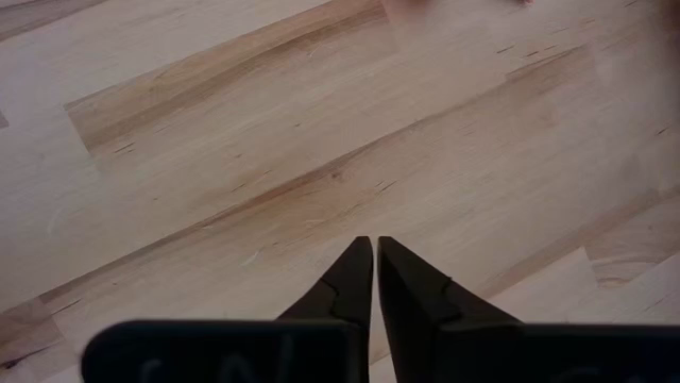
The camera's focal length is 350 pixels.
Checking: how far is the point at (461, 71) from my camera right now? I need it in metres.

About 0.236 m

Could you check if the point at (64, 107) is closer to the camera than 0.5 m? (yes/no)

Yes

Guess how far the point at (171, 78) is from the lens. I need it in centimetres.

About 20.2 cm

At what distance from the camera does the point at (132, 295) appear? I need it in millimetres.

About 204 mm

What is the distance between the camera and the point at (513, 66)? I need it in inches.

About 9.6 in

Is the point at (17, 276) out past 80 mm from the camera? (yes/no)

Yes

